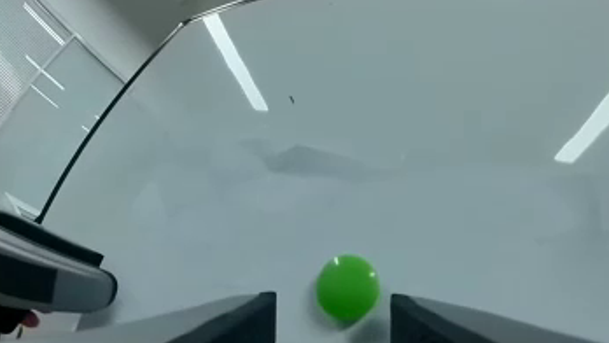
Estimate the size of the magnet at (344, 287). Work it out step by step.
Real size ~ 2.9 cm
Endpoints: (323, 266), (369, 312)
Size in pixels = sqrt((369 - 323)**2 + (312 - 266)**2) = 65 px
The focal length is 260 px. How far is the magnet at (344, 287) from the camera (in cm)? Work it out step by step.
Depth = focal length * real size / size in pixels = 260 * 2.9 / 65 = 11.6 cm
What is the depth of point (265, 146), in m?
0.191
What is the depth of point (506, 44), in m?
0.168
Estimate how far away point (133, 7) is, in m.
2.397
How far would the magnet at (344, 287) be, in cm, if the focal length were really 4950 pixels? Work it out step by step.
Depth = focal length * real size / size in pixels = 4950 * 2.9 / 65 = 220.8 cm
